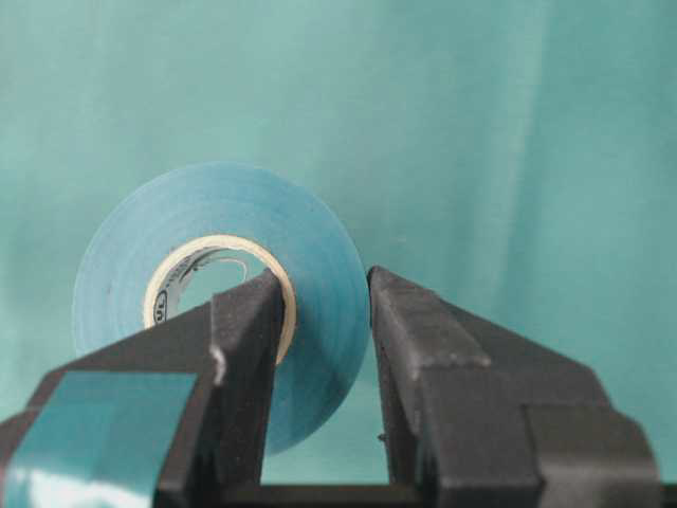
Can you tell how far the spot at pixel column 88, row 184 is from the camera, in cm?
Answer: 25.3 cm
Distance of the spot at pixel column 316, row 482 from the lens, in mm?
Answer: 233 mm
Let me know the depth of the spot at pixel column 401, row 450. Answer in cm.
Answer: 11.3 cm
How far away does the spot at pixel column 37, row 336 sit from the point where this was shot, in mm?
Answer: 245 mm
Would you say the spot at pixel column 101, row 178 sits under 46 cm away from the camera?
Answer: Yep
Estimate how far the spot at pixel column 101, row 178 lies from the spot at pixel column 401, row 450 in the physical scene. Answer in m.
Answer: 0.181 m
